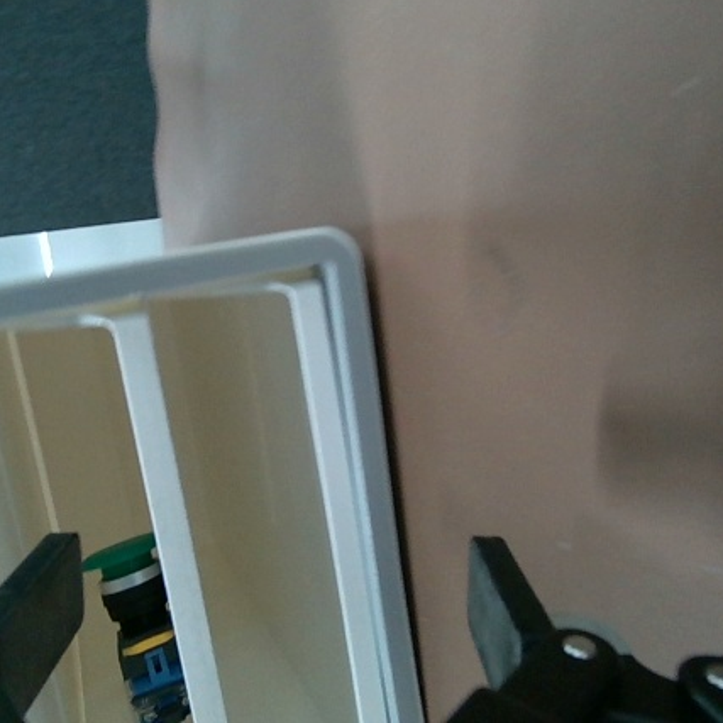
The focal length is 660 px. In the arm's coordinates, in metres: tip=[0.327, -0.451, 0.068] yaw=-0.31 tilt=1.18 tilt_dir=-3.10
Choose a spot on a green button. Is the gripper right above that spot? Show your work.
Green button: pixel (129, 588)
Spot straight below the gripper: (517, 491)
Gap right in the picture ≈ -0.115 m
Gap up in the picture ≈ -0.099 m
Picture right, in the arm's axes = (cos(yaw), sin(yaw)) = (cos(-0.31), sin(-0.31)) = (0.952, -0.305)
Picture up, in the arm's axes = (-sin(yaw), cos(yaw)) = (0.305, 0.952)
Move = gap right * picture right + gap up * picture up = -0.115 * (0.952, -0.305) + (-0.099) * (0.305, 0.952) = (-0.140, -0.059) m
Goal = tip + move = (0.327, -0.451) + (-0.140, -0.059) = (0.187, -0.510) m
Distance to move = sqrt((-0.140)^2 + (-0.059)^2) = 0.152 m
Lined up (within 0.02 m)? 0.152 >= 0.02, so no
